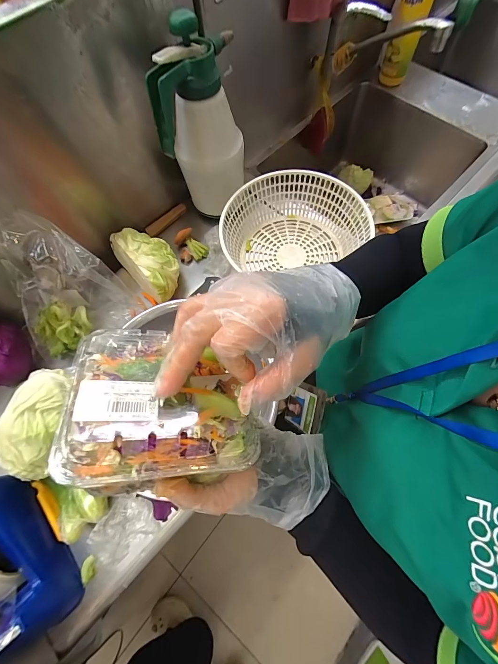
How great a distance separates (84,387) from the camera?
0.642 ft

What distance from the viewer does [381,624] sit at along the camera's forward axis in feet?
0.907

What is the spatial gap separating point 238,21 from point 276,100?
23.4 cm

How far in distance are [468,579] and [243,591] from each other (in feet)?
4.130

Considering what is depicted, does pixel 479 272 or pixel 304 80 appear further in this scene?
pixel 304 80

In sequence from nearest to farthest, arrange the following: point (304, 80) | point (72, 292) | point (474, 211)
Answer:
point (474, 211) < point (72, 292) < point (304, 80)

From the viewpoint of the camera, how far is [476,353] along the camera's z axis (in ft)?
0.650

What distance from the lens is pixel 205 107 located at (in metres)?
0.452

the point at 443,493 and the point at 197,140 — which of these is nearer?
the point at 443,493

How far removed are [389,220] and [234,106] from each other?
1.850 feet

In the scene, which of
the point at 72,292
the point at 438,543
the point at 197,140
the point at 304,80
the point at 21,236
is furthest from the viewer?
the point at 304,80

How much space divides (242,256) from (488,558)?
539 mm

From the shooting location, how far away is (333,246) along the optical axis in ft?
1.992

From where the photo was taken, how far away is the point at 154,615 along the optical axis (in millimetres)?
1018

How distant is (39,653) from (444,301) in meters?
0.633

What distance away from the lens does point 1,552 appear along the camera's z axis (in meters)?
0.378

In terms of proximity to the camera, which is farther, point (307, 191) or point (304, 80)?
point (304, 80)

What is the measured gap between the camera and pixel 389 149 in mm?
1008

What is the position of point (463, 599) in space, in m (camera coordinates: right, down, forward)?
(0.122, 0.152, 0.170)

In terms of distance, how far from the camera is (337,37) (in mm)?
608

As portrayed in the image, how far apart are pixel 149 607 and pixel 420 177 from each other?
1797 millimetres

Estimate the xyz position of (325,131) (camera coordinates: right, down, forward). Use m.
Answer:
(0.200, -0.528, 0.786)

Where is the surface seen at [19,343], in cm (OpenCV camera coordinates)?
(-38.8, 1.9, 50.6)
